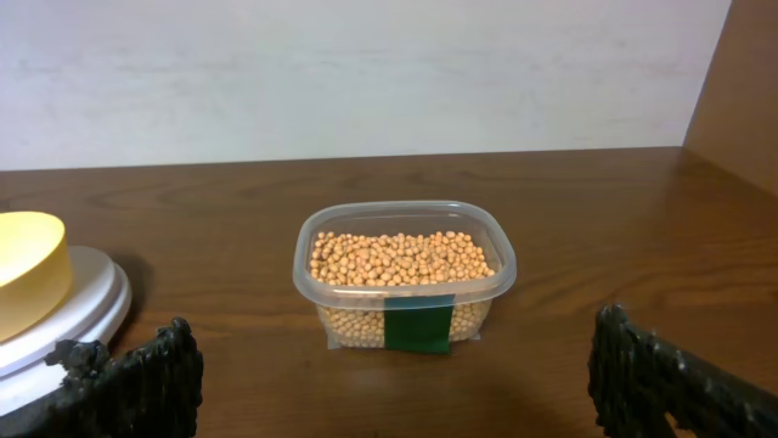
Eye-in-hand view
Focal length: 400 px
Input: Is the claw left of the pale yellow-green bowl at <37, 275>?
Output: No.
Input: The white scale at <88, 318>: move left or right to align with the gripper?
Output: right
